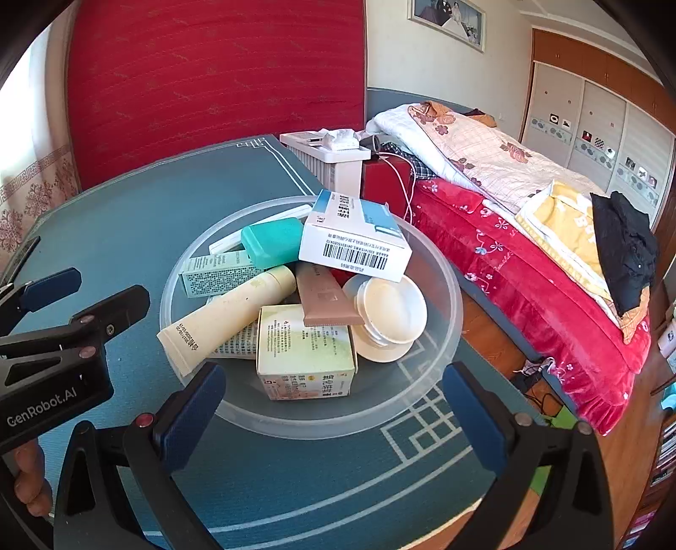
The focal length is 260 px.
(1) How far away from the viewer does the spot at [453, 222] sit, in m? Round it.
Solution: about 1.16 m
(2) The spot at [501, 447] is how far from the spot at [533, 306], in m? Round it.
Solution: about 1.11 m
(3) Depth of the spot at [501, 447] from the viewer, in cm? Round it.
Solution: about 5 cm
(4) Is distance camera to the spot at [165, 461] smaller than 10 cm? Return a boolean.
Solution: true
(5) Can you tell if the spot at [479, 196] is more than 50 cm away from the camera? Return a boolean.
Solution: true
